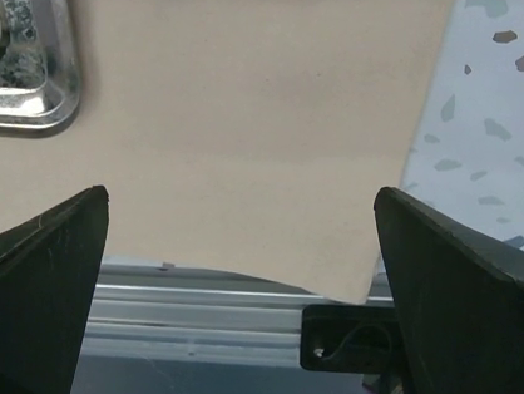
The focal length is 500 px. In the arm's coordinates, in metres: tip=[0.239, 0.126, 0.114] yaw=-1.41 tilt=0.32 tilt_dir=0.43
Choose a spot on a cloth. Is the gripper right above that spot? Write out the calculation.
Cloth: at (261, 19)
Where the gripper would land: (262, 59)
Offset right in the picture ≈ -0.001 m
Offset up in the picture ≈ 0.020 m
Picture right, in the arm's axes = (cos(yaw), sin(yaw)) = (cos(-1.41), sin(-1.41)) = (0.160, -0.987)
Picture up, in the arm's axes = (-sin(yaw), cos(yaw)) = (0.987, 0.160)
Move = offset right × picture right + offset up × picture up = -0.001 × (0.160, -0.987) + 0.020 × (0.987, 0.160) = (0.020, 0.004) m
Goal = tip + move = (0.239, 0.126) + (0.020, 0.004) = (0.259, 0.130) m
Length of the move = √(0.020² + 0.004²) = 0.02040 m
Lined up (within 0.02 m)? 0.02040 ≥ 0.02, so no
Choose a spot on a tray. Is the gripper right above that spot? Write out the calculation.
Tray: at (54, 33)
Where the gripper would land: (262, 59)
Offset right in the picture ≈ -0.100 m
Offset up in the picture ≈ 0.011 m
Picture right, in the arm's axes = (cos(yaw), sin(yaw)) = (cos(-1.41), sin(-1.41)) = (0.160, -0.987)
Picture up, in the arm's axes = (-sin(yaw), cos(yaw)) = (0.987, 0.160)
Move = offset right × picture right + offset up × picture up = -0.100 × (0.160, -0.987) + 0.011 × (0.987, 0.160) = (-0.005, 0.100) m
Goal = tip + move = (0.239, 0.126) + (-0.005, 0.100) = (0.234, 0.226) m
Length of the move = √((-0.005)² + 0.100²) = 0.100 m
Lined up (within 0.02 m)? 0.100 ≥ 0.02, so no
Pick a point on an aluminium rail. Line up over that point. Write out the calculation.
Aluminium rail: at (199, 301)
Where the gripper would land: (262, 59)
Offset right in the picture ≈ -0.042 m
Offset up in the picture ≈ -0.194 m
Picture right, in the arm's axes = (cos(yaw), sin(yaw)) = (cos(-1.41), sin(-1.41)) = (0.160, -0.987)
Picture up, in the arm's axes = (-sin(yaw), cos(yaw)) = (0.987, 0.160)
Move = offset right × picture right + offset up × picture up = -0.042 × (0.160, -0.987) + (-0.194) × (0.987, 0.160) = (-0.198, 0.010) m
Goal = tip + move = (0.239, 0.126) + (-0.198, 0.010) = (0.041, 0.136) m
Length of the move = √((-0.198)² + 0.010²) = 0.198 m
Lined up before the move (within 0.02 m)? 0.198 ≥ 0.02, so no
